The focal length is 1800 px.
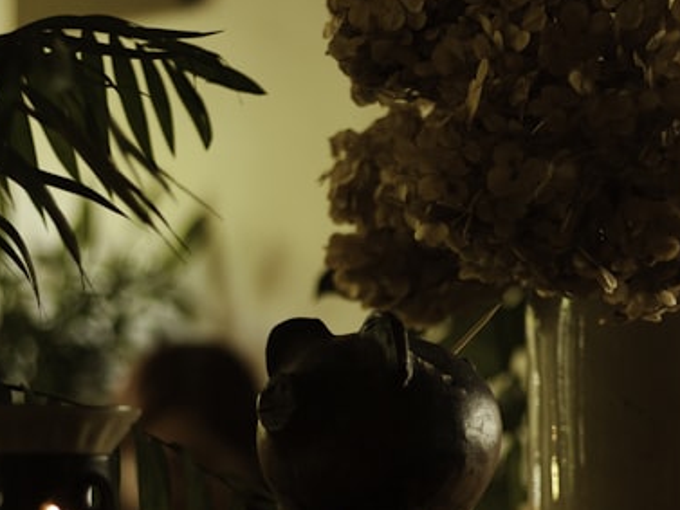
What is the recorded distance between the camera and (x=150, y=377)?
367 cm

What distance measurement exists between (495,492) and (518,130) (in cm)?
101

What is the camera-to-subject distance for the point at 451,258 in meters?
1.24

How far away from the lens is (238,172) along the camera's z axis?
3.80m

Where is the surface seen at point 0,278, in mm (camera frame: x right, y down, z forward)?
(-779, 55, 4161)

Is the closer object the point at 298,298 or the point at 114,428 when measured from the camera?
the point at 114,428

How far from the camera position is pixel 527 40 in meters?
1.10

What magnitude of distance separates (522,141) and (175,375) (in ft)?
8.56

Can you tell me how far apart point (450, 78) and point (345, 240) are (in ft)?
0.56

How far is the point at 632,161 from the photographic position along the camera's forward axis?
1107 millimetres

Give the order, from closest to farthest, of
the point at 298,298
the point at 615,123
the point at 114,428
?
the point at 114,428
the point at 615,123
the point at 298,298

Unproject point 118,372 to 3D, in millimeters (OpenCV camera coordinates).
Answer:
(-503, 266, 4084)

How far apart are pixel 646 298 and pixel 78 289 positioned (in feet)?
9.71

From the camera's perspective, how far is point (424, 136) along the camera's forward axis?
44.6 inches

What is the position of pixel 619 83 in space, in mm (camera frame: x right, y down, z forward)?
(173, -106, 1119)

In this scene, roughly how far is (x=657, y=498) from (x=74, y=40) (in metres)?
0.48

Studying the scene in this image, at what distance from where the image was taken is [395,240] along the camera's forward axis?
1241 mm

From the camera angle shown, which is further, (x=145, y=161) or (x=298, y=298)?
(x=298, y=298)

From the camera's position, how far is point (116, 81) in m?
1.21

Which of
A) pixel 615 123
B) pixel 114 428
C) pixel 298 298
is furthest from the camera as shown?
pixel 298 298

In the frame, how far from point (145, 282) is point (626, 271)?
2.94 m

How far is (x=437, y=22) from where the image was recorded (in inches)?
45.3

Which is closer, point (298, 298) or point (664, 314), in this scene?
point (664, 314)
